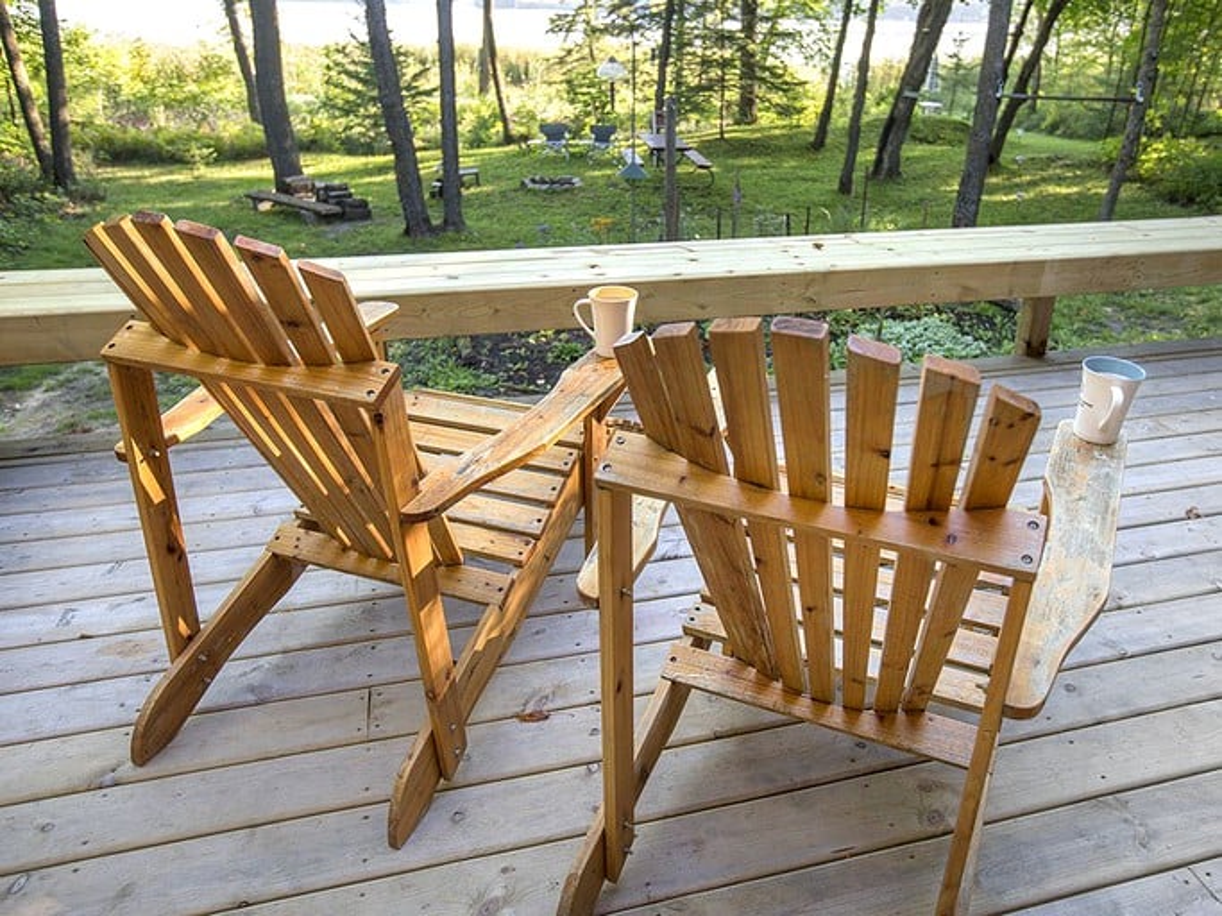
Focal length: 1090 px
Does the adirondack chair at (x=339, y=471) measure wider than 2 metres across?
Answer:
No
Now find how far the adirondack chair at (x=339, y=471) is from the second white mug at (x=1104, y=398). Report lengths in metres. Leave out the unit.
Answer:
1.00
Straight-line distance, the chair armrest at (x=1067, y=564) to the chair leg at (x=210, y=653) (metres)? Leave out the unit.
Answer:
1.15
